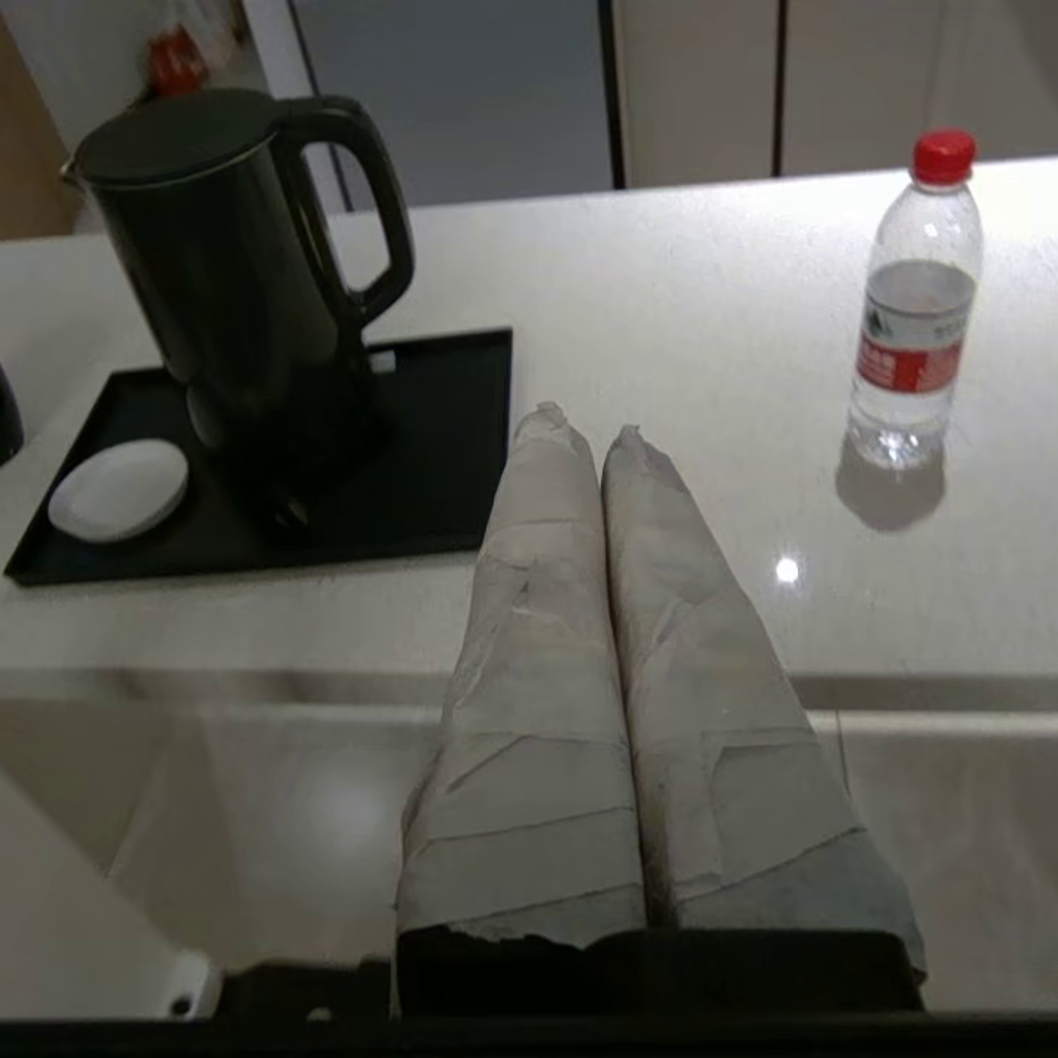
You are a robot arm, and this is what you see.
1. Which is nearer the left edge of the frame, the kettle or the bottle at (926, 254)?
the kettle
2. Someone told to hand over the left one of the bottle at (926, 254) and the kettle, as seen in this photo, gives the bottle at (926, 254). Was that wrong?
yes
